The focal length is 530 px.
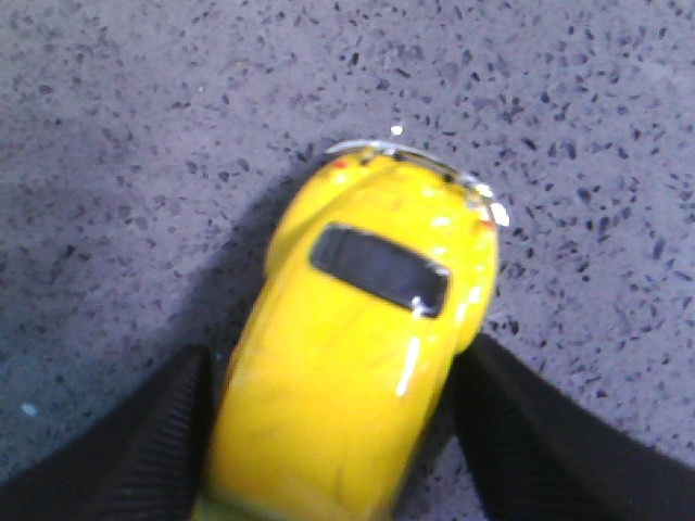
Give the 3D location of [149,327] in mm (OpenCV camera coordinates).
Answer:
(-54, 25, 146)

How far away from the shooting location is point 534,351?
13.5 cm

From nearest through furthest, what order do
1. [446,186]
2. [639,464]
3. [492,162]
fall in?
[639,464] → [446,186] → [492,162]

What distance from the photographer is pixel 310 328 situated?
97 millimetres

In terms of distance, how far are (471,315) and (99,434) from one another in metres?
0.069

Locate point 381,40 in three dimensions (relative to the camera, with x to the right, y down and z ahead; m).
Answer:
(0.008, -0.049, 0.134)

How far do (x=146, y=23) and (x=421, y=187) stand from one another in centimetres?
8.8

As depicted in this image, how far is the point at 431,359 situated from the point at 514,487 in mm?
24

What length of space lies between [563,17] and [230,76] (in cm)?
8.3

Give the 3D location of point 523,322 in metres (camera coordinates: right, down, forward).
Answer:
(0.044, 0.022, 0.135)

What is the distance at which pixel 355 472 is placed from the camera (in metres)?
0.095

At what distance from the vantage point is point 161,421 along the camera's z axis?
0.280ft

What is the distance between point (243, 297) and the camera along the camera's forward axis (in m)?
0.143

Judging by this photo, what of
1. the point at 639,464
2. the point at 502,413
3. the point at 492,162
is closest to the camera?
the point at 639,464

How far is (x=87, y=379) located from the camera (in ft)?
0.490

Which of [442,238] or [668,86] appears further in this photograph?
[668,86]

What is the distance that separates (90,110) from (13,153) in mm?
26

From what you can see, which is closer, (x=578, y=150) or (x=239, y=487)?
(x=239, y=487)

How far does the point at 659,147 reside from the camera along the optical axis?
12.8 cm

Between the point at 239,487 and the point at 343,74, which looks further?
the point at 343,74

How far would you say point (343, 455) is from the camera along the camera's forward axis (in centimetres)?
9.4

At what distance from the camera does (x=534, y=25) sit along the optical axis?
13.0cm

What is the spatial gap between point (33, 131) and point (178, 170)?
1.67 inches
